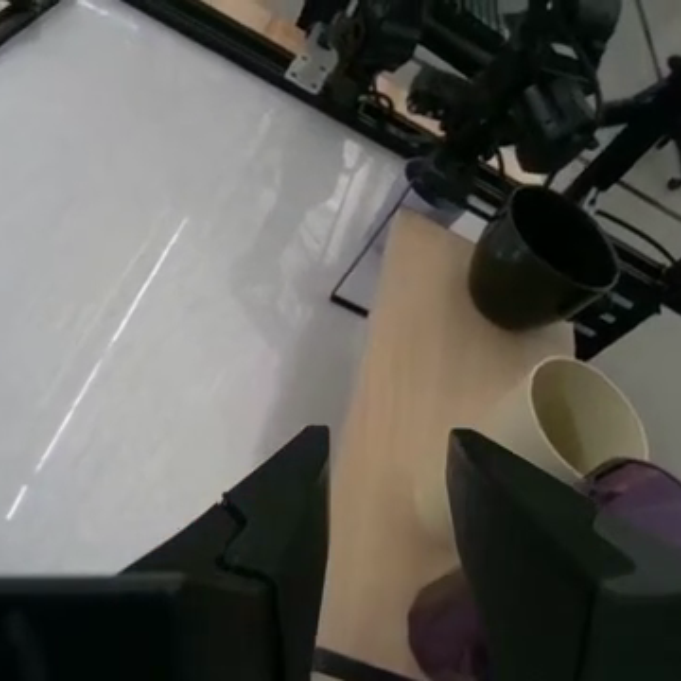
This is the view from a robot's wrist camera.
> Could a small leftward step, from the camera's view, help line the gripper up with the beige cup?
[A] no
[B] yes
[A]
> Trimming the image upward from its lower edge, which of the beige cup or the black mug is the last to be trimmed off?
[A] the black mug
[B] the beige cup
[A]
